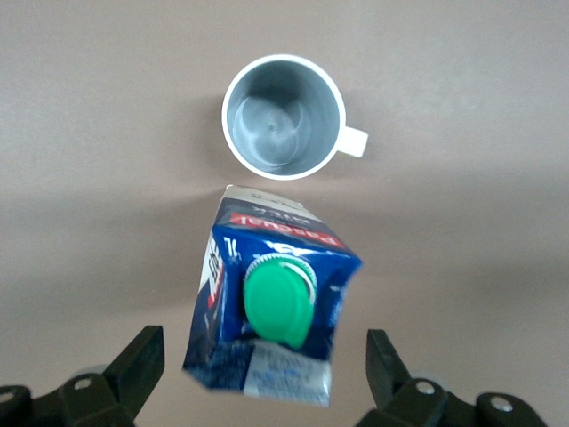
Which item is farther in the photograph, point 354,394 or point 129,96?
point 354,394

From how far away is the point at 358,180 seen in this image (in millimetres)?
337

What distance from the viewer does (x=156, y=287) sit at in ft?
1.094

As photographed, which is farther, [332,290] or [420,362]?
[420,362]

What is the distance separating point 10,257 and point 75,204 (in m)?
0.078

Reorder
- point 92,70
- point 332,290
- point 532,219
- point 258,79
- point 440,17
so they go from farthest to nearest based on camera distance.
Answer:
point 532,219 > point 440,17 > point 92,70 > point 258,79 > point 332,290

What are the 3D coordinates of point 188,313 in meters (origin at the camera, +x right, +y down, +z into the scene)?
(-0.098, 0.096, 0.342)

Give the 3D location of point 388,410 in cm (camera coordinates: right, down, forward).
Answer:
(2.6, 5.0, 8.9)

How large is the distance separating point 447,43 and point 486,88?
6.0 centimetres

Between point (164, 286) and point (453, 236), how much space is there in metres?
0.299

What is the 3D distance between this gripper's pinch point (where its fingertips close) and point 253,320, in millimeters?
34

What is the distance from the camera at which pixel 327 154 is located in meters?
0.237

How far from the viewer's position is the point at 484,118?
0.341 meters

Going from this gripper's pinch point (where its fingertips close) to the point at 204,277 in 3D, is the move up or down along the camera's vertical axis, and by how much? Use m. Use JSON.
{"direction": "up", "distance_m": 0.034}

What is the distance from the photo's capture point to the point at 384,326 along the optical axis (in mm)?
369

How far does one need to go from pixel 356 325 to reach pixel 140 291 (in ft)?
0.725

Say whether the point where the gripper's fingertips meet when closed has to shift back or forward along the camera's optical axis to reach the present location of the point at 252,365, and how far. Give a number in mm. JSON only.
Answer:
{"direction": "back", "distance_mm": 22}

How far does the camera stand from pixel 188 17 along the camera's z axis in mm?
294

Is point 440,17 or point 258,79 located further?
point 440,17

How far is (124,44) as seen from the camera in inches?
11.51

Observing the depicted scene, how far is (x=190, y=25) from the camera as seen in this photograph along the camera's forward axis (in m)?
0.295

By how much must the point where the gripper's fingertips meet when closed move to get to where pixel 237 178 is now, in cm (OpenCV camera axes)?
(-3.6, -9.9, 15.9)

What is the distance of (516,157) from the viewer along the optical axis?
35.2cm

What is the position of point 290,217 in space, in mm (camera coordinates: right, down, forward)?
(2, 0, 209)

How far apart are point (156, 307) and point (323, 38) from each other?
298mm

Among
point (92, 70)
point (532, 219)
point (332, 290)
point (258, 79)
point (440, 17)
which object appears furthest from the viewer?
point (532, 219)

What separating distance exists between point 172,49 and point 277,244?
0.243m
